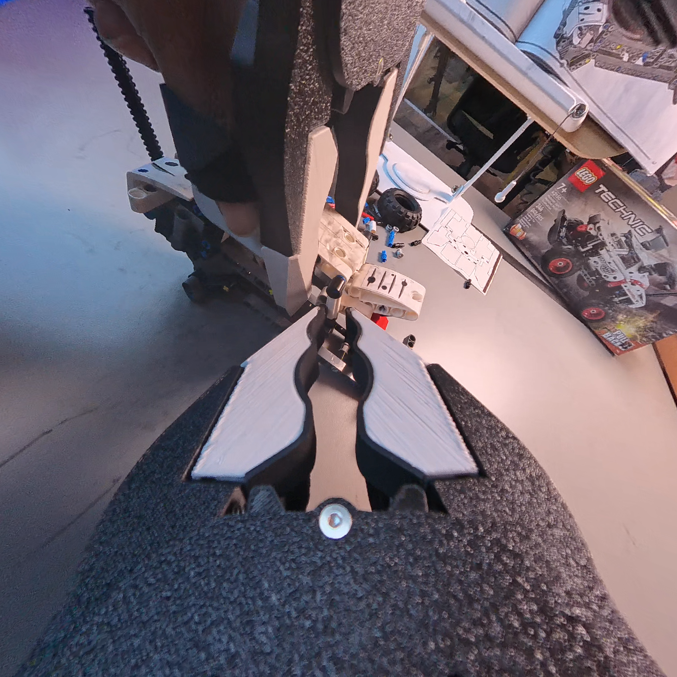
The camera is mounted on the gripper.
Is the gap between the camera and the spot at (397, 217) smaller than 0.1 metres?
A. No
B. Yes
A.
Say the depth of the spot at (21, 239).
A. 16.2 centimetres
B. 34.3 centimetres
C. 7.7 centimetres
A.
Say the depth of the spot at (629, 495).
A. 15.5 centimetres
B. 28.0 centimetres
B.
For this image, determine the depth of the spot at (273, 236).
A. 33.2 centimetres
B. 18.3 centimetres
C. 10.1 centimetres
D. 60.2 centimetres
C.
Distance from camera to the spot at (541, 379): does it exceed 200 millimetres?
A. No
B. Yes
B.
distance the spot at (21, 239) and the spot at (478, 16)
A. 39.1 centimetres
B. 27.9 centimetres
A.
